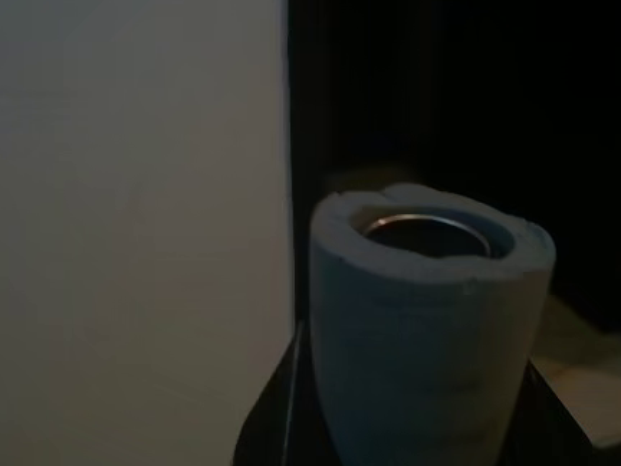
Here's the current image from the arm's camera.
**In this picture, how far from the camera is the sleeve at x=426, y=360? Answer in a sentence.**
Seen from the camera, the sleeve at x=426, y=360 lies at a depth of 61 mm.

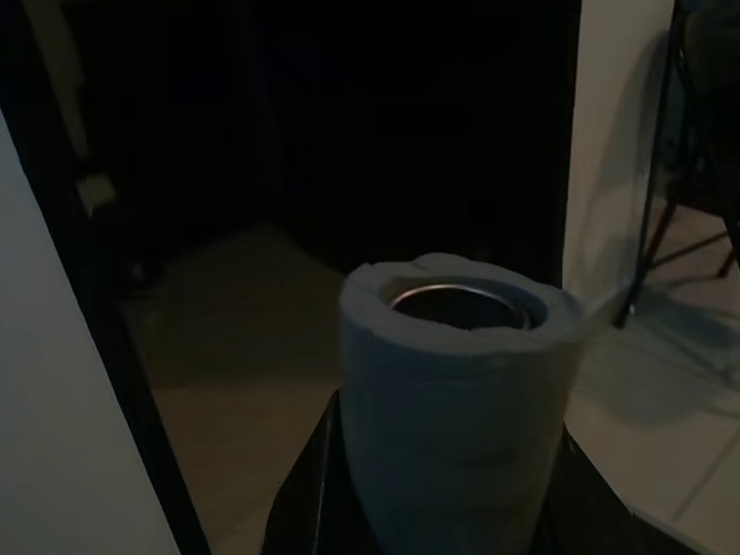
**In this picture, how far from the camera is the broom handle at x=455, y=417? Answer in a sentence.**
Seen from the camera, the broom handle at x=455, y=417 lies at a depth of 57 mm.

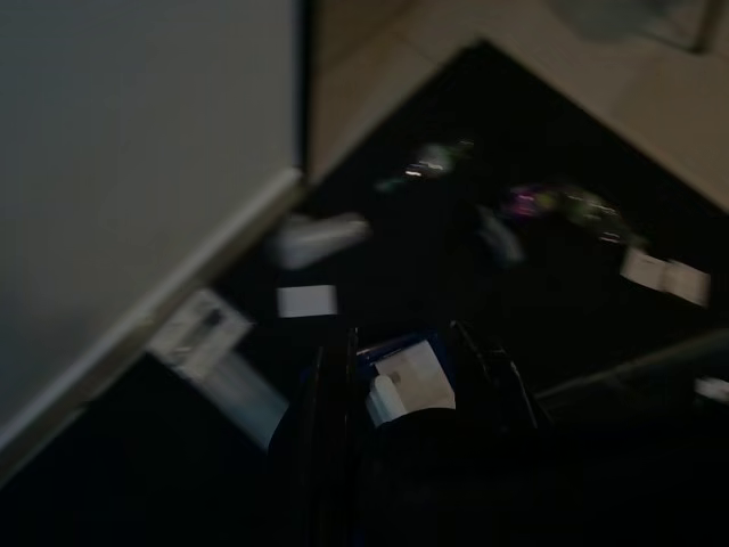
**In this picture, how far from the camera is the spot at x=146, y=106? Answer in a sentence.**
Seen from the camera, the spot at x=146, y=106 lies at a depth of 366 mm.

